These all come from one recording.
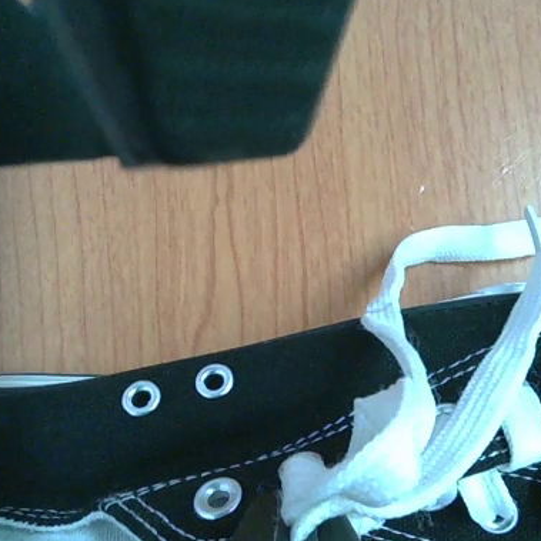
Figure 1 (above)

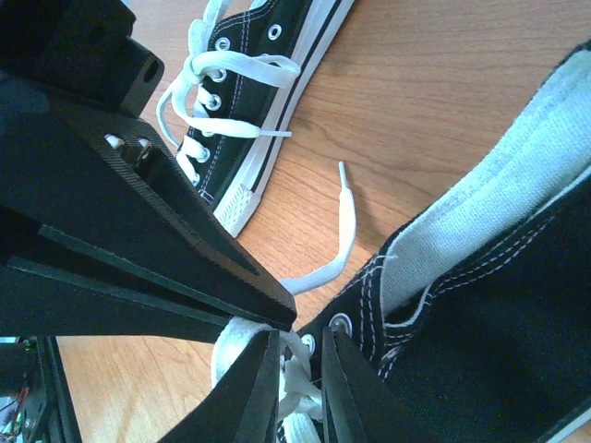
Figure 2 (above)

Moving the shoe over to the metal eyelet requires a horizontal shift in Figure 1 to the left.
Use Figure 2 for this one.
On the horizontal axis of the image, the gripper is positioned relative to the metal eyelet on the right.
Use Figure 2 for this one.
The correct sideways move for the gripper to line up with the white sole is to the left.
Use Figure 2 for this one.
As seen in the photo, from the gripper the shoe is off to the left.
